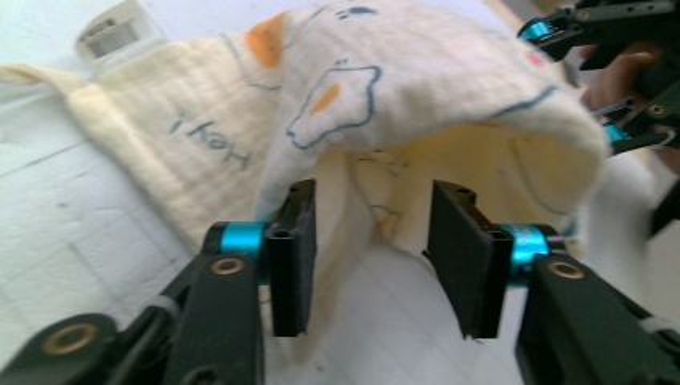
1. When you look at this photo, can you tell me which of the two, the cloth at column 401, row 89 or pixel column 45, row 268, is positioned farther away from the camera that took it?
pixel column 45, row 268
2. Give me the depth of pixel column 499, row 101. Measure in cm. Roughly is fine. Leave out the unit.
8
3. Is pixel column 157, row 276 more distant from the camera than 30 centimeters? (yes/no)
No.
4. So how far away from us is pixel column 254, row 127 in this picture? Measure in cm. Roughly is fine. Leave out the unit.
16
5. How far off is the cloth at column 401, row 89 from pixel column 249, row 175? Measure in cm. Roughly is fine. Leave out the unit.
9
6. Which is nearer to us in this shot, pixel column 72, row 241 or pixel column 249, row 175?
pixel column 72, row 241
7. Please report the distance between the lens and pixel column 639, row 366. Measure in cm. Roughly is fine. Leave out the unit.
5
